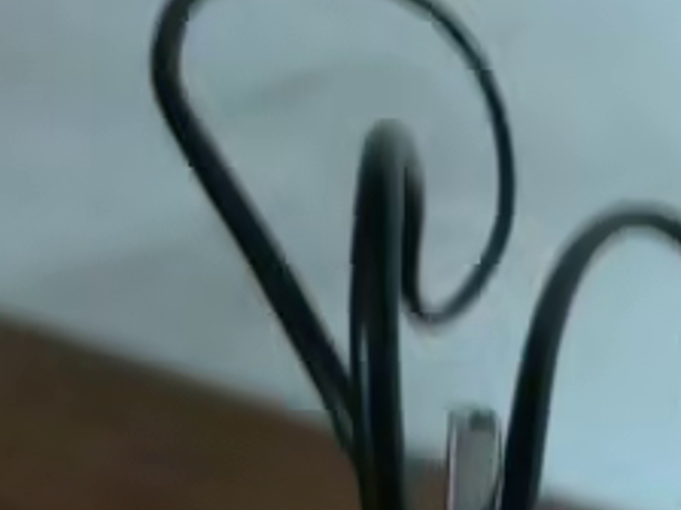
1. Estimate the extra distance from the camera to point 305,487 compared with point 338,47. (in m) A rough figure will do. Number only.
0.07
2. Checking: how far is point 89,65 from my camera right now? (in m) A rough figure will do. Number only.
0.34
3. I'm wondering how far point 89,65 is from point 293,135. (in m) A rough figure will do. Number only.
0.08
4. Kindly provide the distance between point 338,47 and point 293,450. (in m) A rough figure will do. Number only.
0.15
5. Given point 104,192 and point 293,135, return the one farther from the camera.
point 104,192
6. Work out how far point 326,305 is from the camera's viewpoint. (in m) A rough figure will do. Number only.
0.34
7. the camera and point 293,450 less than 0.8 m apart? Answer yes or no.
yes
